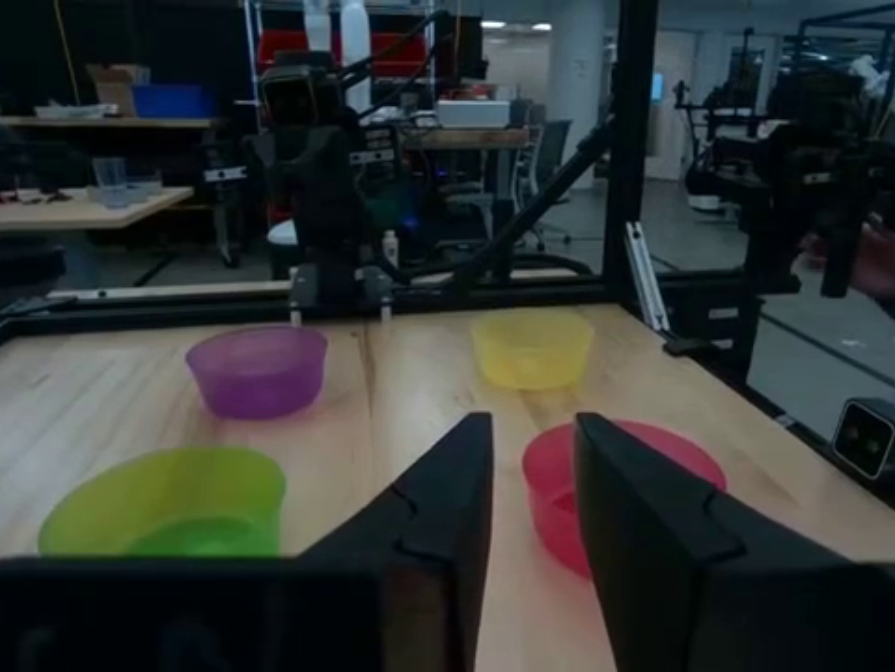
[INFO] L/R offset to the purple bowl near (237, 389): 8.5 inches left.
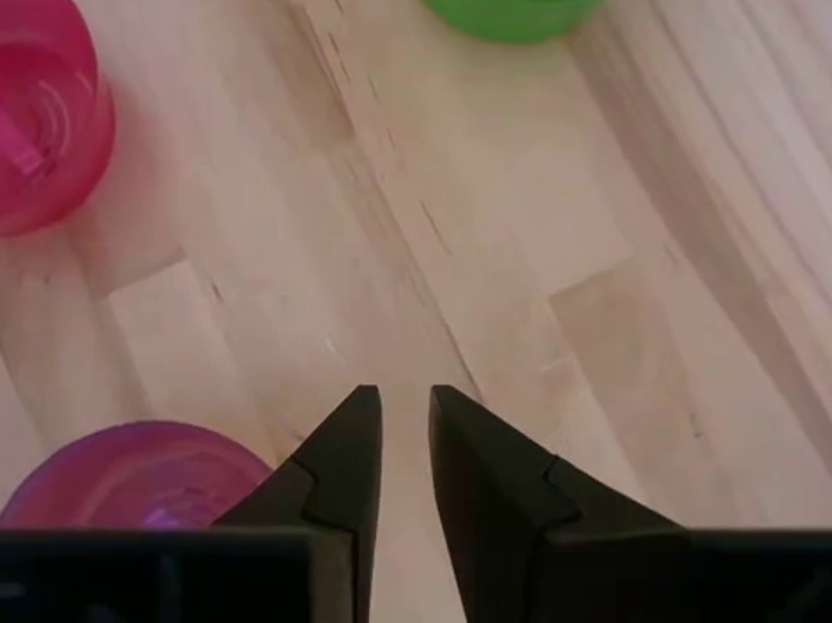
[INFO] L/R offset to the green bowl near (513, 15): 2.3 inches right.
